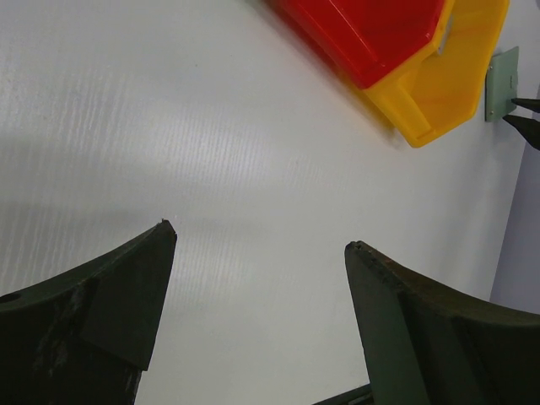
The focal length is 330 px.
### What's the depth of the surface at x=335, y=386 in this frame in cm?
40 centimeters

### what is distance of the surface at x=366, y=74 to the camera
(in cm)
29 centimeters

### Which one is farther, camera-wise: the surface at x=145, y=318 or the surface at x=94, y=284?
the surface at x=145, y=318

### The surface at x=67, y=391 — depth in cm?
8 centimeters

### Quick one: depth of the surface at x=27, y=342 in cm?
6 centimeters

